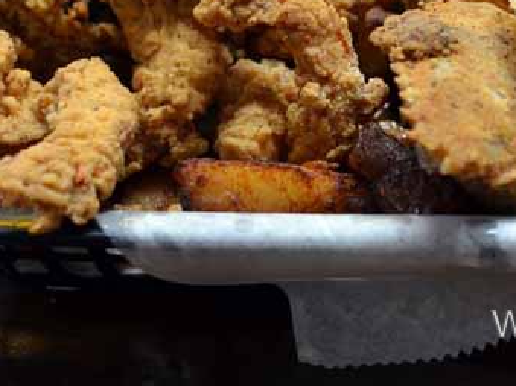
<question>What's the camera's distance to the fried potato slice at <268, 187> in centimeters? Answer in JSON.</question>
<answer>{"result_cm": 47.9}</answer>
